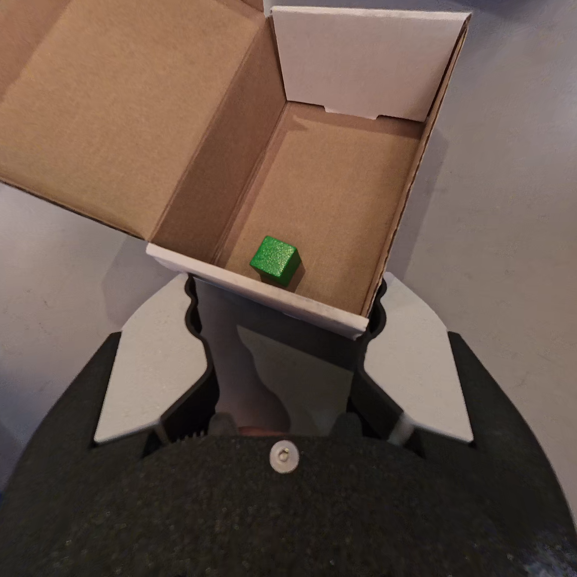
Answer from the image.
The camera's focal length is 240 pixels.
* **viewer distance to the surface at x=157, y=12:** 12.6 cm
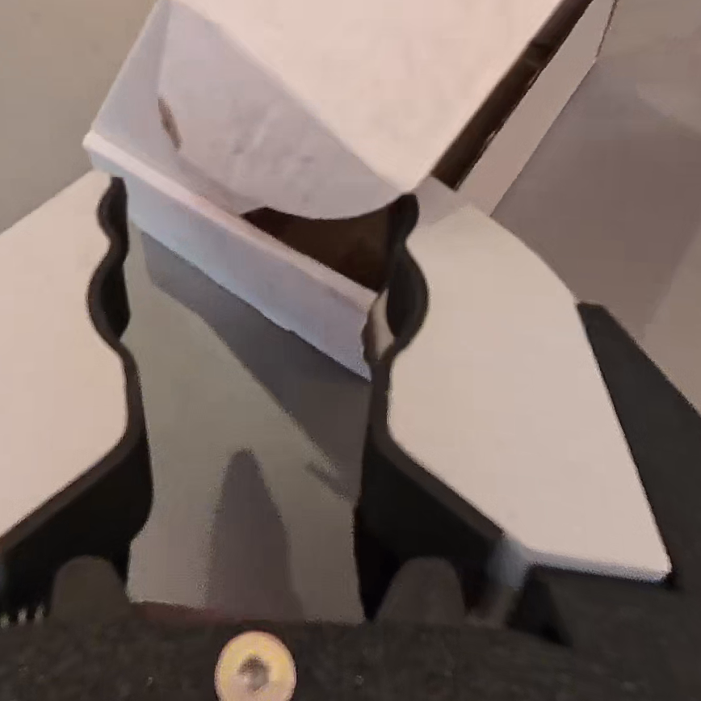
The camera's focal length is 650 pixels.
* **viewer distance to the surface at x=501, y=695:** 5.6 cm
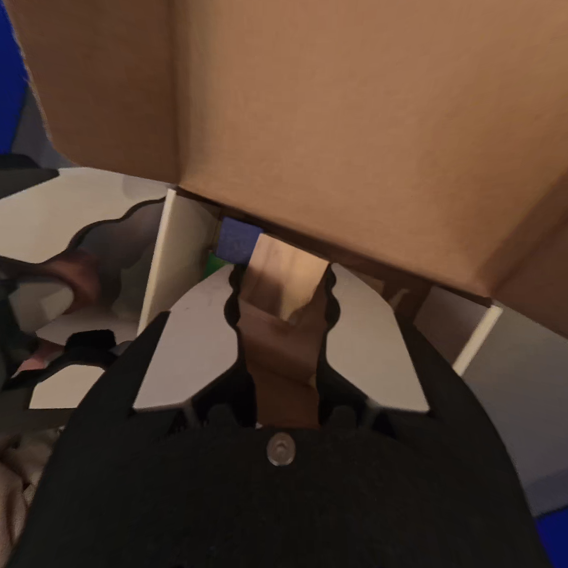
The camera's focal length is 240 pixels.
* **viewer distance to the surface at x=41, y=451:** 32.6 cm
